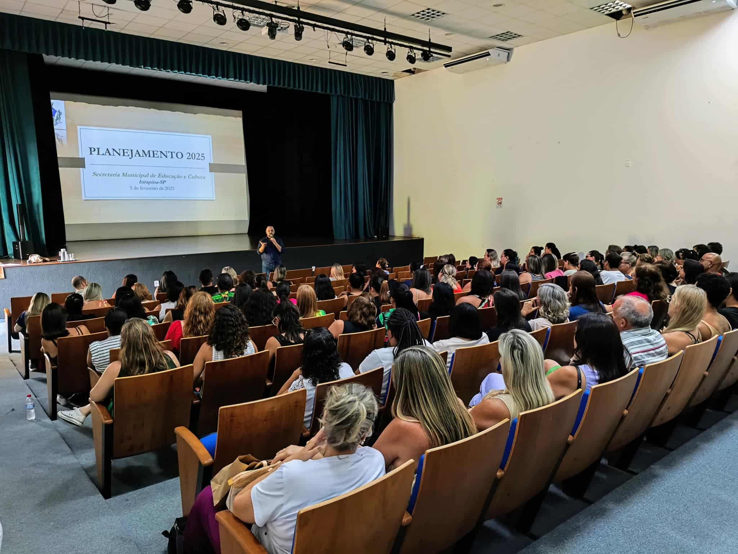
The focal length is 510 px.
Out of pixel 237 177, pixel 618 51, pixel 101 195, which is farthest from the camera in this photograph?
pixel 237 177

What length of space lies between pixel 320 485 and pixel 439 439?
498 mm

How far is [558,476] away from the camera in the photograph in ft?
7.73

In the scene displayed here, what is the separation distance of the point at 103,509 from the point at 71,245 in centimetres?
992

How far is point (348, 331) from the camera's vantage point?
3.77 m

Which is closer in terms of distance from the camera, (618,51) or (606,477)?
(606,477)

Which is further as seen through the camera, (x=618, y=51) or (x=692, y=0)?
(x=618, y=51)

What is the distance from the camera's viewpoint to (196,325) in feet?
12.8

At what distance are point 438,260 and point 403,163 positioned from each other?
21.7ft

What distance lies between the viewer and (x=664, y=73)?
8.16 meters

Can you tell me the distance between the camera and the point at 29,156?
903 cm

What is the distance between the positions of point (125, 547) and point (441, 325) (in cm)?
266

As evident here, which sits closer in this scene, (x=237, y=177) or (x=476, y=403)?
(x=476, y=403)

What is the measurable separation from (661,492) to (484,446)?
1.36 metres

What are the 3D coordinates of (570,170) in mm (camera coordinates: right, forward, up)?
(3776, 9594, 1994)

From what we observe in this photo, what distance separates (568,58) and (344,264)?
19.9 ft

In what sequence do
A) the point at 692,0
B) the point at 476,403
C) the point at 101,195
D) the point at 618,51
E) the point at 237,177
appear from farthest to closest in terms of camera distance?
the point at 237,177 → the point at 101,195 → the point at 618,51 → the point at 692,0 → the point at 476,403

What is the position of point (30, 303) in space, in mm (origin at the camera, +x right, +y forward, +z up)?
(-3633, 5496, -288)

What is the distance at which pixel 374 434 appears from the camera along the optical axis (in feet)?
9.26

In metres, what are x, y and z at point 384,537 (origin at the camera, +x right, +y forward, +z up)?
(0.05, 1.68, -0.86)

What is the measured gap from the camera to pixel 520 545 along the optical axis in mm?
2215

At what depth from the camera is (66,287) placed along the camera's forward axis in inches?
325

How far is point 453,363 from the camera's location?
2.99 meters
